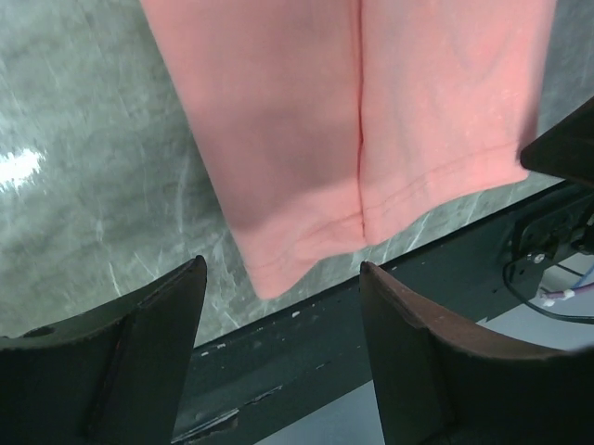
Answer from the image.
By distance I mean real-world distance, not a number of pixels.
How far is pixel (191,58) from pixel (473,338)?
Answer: Approximately 143 mm.
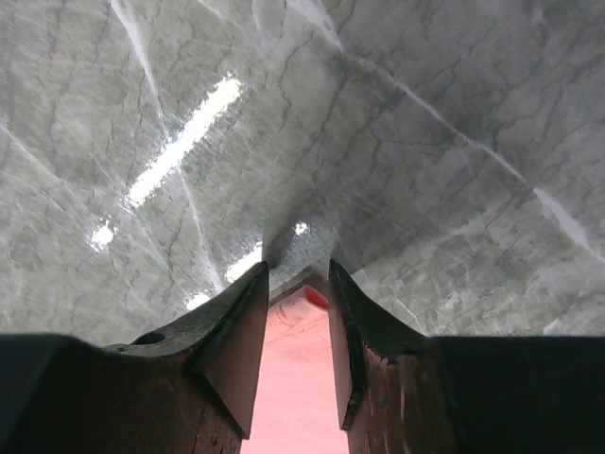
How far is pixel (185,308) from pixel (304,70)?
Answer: Approximately 118 mm.
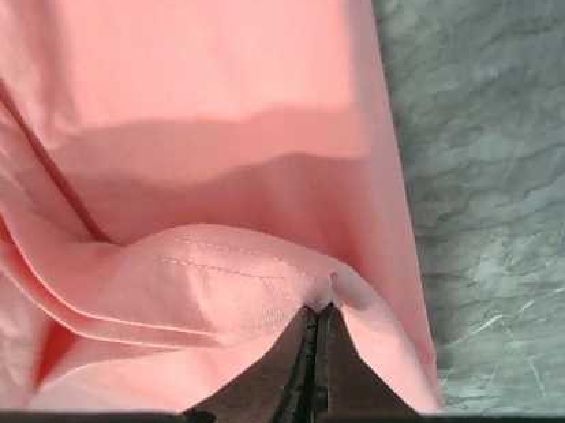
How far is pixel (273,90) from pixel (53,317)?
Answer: Approximately 96 mm.
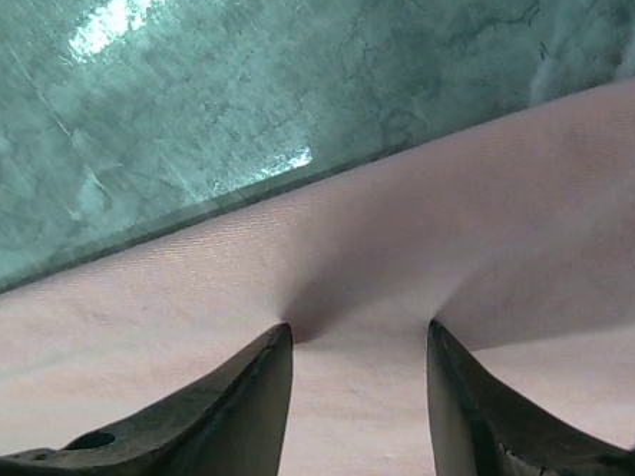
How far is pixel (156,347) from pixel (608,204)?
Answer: Approximately 132 mm.
